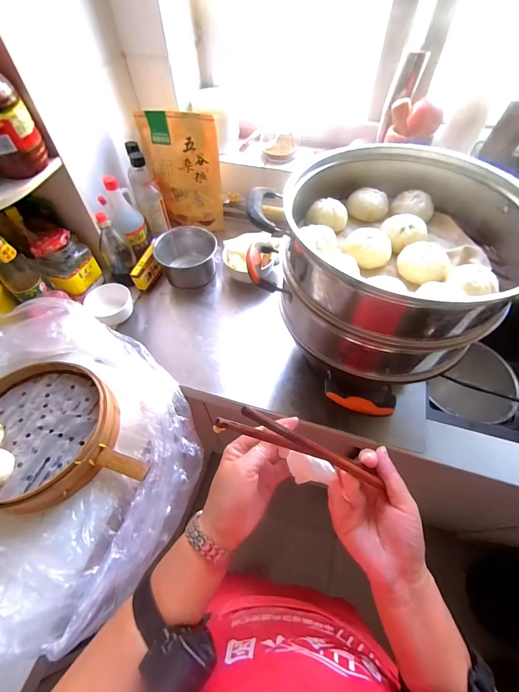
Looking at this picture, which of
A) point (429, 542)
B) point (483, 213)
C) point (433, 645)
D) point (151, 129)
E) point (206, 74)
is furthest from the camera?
point (429, 542)

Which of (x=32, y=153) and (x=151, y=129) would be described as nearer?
(x=32, y=153)

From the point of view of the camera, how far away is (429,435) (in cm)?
75.2

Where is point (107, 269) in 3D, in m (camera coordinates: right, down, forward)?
(-0.384, -0.194, 0.774)

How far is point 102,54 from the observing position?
0.657 metres

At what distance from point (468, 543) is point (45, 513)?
126.8cm

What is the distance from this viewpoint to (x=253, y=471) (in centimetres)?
30.4

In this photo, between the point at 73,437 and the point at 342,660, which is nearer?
the point at 342,660

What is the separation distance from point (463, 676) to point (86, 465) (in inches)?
20.54

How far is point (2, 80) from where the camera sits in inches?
18.24

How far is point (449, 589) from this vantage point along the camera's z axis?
1058 mm

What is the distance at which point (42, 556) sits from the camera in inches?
18.23

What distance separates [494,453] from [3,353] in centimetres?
101.7

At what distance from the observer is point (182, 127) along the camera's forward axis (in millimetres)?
720

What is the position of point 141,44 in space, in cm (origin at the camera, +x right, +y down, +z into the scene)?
(-28.6, -72.8, 74.1)

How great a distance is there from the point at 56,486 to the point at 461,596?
1.299 m

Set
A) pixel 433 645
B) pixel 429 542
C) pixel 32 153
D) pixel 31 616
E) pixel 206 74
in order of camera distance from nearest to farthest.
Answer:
pixel 433 645
pixel 31 616
pixel 32 153
pixel 206 74
pixel 429 542

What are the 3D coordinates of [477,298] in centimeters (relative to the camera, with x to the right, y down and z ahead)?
(25.1, -5.4, 35.3)

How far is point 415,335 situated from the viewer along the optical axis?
445 millimetres

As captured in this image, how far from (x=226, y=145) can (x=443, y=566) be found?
154.6cm

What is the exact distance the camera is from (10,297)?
2.145ft

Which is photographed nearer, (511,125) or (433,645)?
(433,645)

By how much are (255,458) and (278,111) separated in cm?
93.5
